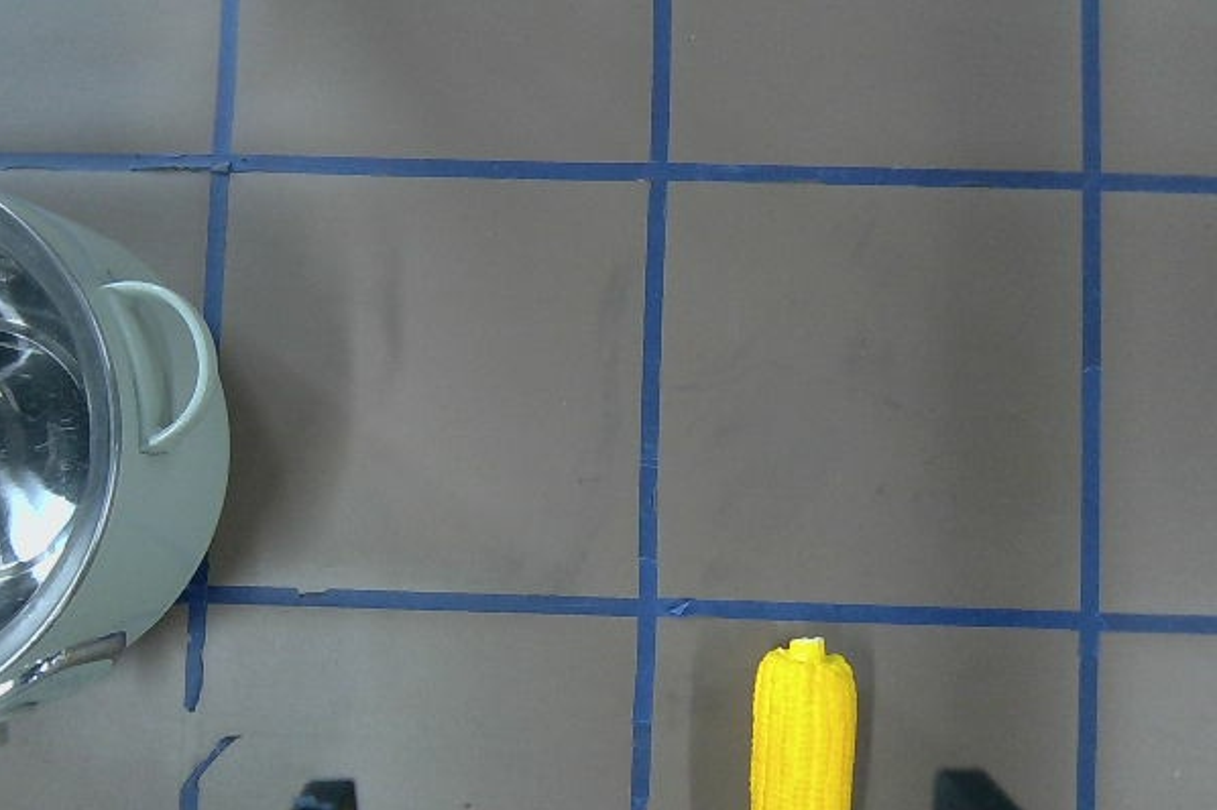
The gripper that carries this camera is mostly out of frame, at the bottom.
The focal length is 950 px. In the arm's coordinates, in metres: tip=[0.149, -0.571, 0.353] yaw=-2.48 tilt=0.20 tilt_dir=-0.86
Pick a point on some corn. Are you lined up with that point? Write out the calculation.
Corn: at (802, 729)
Going straight down, the gripper lands at: (607, 627)
Offset right in the picture ≈ 0.094 m
Offset up in the picture ≈ -0.047 m
Picture right, in the arm's axes = (cos(yaw), sin(yaw)) = (cos(-2.48), sin(-2.48)) = (-0.789, -0.614)
Picture up, in the arm's axes = (-sin(yaw), cos(yaw)) = (0.614, -0.789)
Move = offset right · picture right + offset up · picture up = 0.094 · (-0.789, -0.614) + (-0.047) · (0.614, -0.789) = (-0.103, -0.021) m
Goal = tip + move = (0.149, -0.571) + (-0.103, -0.021) = (0.046, -0.592) m
Length of the move = √((-0.103)² + (-0.021)²) = 0.105 m
Lined up (within 0.02 m)? 0.105 ≥ 0.02, so no
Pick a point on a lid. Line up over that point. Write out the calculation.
Lid: at (11, 381)
Going straight down, the gripper lands at: (607, 627)
Offset right in the picture ≈ -0.295 m
Offset up in the picture ≈ 0.131 m
Picture right, in the arm's axes = (cos(yaw), sin(yaw)) = (cos(-2.48), sin(-2.48)) = (-0.789, -0.614)
Picture up, in the arm's axes = (-sin(yaw), cos(yaw)) = (0.614, -0.789)
Move = offset right · picture right + offset up · picture up = -0.295 · (-0.789, -0.614) + 0.131 · (0.614, -0.789) = (0.313, 0.078) m
Goal = tip + move = (0.149, -0.571) + (0.313, 0.078) = (0.462, -0.493) m
Length of the move = √(0.313² + 0.078²) = 0.323 m
Lined up to begin with (within 0.02 m)? 0.323 ≥ 0.02, so no
